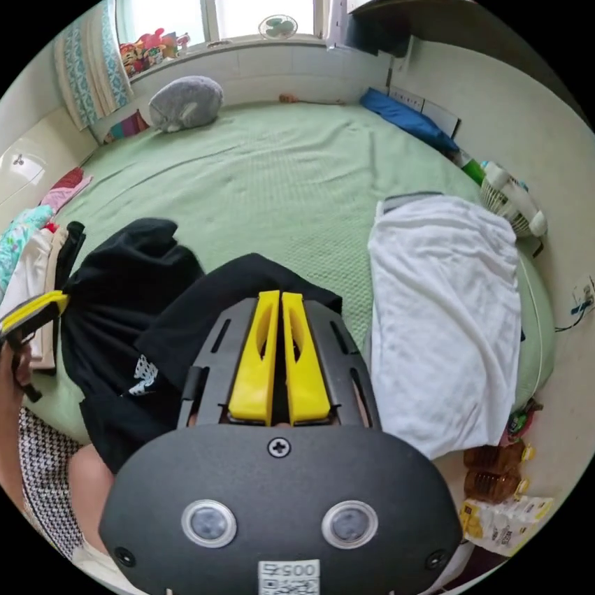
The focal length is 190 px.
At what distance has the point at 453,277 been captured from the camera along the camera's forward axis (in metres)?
0.20

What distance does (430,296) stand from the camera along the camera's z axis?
0.661ft

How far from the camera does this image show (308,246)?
0.925ft

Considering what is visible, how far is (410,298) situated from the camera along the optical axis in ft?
0.70

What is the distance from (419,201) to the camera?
244mm

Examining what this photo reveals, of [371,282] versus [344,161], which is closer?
[371,282]

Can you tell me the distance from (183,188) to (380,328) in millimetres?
488

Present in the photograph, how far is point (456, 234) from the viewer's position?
0.20 metres

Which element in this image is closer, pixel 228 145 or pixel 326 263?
pixel 326 263

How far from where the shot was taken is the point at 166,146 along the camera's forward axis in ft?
1.78

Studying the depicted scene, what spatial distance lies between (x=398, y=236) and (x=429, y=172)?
0.43 meters

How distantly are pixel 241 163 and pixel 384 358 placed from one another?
1.627 feet

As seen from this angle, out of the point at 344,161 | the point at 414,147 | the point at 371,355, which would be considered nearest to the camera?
the point at 371,355

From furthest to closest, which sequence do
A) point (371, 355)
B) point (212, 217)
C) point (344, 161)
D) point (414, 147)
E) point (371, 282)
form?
point (414, 147) > point (344, 161) > point (212, 217) > point (371, 282) > point (371, 355)

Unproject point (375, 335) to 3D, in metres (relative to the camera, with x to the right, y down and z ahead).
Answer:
(0.093, 0.044, 0.219)

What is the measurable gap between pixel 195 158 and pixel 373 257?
1.908 feet

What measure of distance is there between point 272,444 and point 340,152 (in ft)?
1.95

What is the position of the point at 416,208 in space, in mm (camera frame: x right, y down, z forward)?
(175, -130, 239)

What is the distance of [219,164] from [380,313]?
1.655 ft

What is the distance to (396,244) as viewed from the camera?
0.24m

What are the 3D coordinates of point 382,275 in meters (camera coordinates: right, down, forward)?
(0.109, -0.029, 0.238)

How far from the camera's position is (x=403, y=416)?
164 mm

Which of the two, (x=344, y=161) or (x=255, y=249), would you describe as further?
(x=344, y=161)
